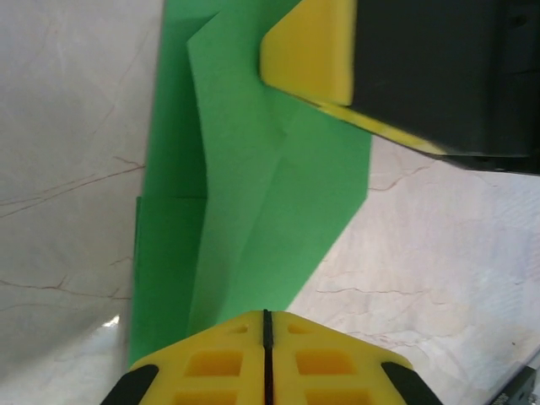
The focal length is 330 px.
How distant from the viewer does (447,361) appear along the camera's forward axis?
0.255 meters

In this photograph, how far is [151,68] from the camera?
0.094 meters

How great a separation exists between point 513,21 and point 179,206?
10.0 cm

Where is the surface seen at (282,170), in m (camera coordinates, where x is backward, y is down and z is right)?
(-0.127, -0.013, 0.007)

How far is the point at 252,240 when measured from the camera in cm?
12.5

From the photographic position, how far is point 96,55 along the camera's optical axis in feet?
0.280

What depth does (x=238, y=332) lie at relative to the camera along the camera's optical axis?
77 mm

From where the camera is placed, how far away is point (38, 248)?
0.086 meters

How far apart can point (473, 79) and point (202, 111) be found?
0.240ft

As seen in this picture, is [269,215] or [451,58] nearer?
[451,58]

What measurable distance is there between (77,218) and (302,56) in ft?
0.253

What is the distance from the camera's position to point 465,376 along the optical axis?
283mm

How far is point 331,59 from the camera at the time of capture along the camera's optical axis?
0.085m

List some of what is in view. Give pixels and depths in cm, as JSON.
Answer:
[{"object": "creased paper", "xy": [253, 212], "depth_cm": 12.2}]

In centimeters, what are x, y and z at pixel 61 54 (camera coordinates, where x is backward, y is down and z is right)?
(-8.1, -3.7, -5.0)

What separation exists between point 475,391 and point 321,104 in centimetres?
33.9

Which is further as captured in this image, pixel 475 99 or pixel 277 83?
pixel 277 83

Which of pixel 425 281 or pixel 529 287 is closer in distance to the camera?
pixel 425 281
